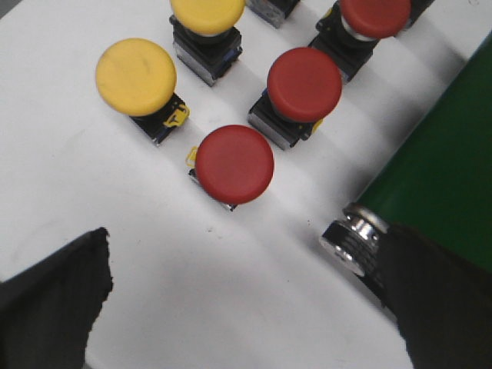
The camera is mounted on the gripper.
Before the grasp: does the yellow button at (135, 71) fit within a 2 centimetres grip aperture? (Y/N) N
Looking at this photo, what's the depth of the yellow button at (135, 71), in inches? 7.2
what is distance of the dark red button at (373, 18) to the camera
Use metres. 0.196
